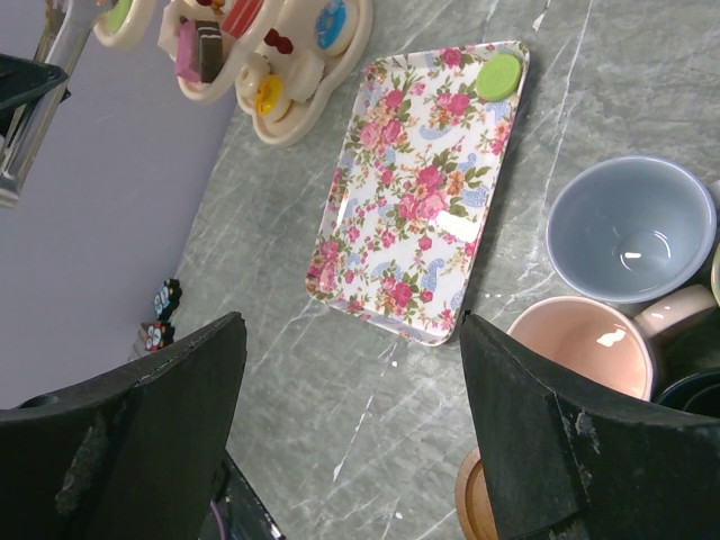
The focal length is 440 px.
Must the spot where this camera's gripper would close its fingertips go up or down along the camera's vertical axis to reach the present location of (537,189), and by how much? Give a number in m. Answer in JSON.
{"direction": "up", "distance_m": 0.087}

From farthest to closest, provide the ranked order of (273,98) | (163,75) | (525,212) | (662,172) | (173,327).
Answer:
(173,327), (163,75), (273,98), (525,212), (662,172)

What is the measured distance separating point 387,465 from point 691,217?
0.338 meters

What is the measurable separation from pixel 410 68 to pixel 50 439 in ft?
1.702

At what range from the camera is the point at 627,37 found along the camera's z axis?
357 mm

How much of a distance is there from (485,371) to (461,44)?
1.457 feet

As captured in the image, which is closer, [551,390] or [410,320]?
[551,390]

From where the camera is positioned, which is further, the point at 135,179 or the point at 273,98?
the point at 135,179

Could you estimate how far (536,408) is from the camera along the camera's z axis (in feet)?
0.264

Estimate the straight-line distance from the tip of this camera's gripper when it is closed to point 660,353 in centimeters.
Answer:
22.1

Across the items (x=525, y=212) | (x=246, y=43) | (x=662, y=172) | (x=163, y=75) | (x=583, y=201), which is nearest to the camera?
(x=662, y=172)

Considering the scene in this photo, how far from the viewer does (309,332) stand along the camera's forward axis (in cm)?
54.5

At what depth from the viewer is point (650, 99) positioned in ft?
1.110

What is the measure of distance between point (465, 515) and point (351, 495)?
0.462 ft

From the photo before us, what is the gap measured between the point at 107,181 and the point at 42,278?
0.617 feet

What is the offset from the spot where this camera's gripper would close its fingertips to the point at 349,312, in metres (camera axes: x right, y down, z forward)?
(-0.016, 0.031, 0.347)

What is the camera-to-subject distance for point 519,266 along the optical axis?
1.264ft

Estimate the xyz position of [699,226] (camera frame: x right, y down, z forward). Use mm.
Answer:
(177, -22, 234)

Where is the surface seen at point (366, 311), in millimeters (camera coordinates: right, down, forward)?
(-3, 48, 486)

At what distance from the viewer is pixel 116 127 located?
0.695 metres

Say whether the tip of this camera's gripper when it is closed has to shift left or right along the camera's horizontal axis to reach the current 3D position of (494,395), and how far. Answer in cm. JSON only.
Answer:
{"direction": "right", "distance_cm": 3.6}

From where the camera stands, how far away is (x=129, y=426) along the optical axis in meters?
0.078

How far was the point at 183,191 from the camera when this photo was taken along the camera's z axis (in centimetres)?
80.2

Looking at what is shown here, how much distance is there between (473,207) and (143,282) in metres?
0.661

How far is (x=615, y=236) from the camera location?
302mm

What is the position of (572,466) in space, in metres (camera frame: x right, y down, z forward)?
(0.031, 0.030, 0.066)

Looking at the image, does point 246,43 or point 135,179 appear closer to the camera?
point 246,43
